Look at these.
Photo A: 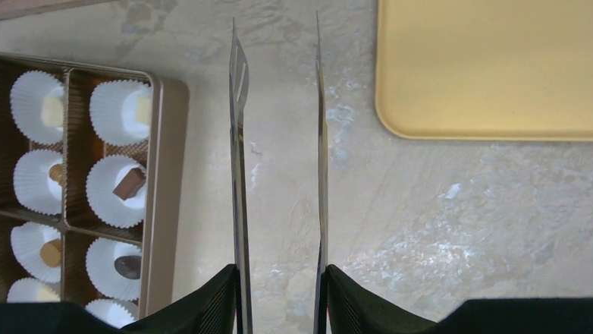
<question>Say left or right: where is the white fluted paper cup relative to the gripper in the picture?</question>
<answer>Left</answer>
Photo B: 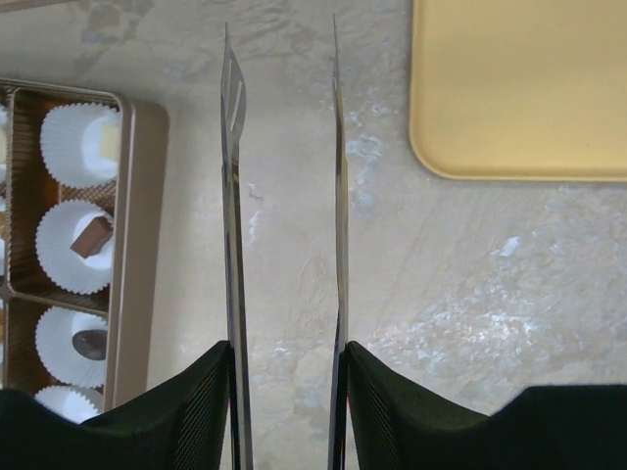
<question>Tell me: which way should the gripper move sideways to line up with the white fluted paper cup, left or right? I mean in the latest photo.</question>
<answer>Left</answer>
